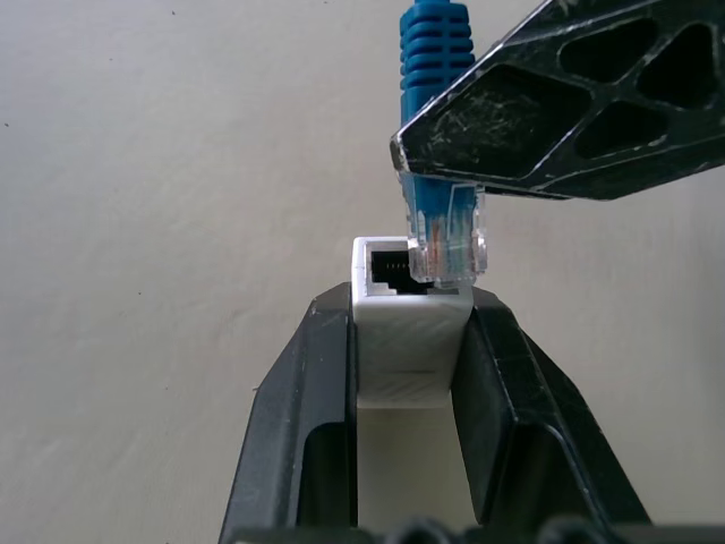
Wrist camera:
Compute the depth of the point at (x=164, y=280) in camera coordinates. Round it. about 0.11 metres
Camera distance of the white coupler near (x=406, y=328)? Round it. about 0.08 metres
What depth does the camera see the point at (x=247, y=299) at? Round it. about 0.11 metres
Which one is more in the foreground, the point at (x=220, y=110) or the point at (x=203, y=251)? the point at (x=203, y=251)
